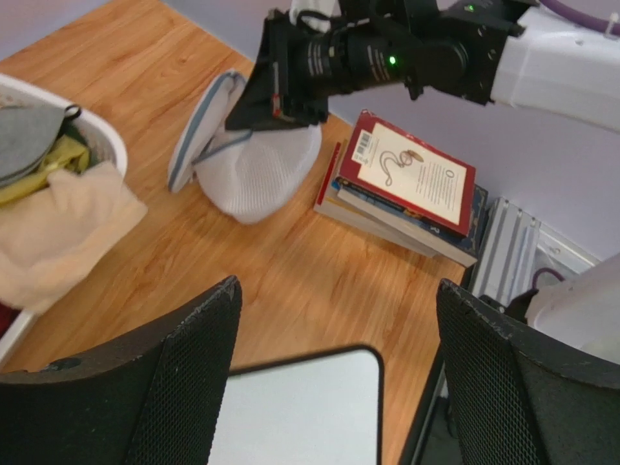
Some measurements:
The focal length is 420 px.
**Say the yellow garment located at (68, 157) is blown leftward. Does it drift toward the middle or the edge of the image?**
the edge

**Would the yellow garment located at (68, 157) be cut away before the middle if you cropped the photo bit by bit from its left side?**
yes

**To spot the cream cloth located at (19, 250) near the end of an edge-to-edge sweep of the photo, should the sweep begin at the right or left edge?**
right

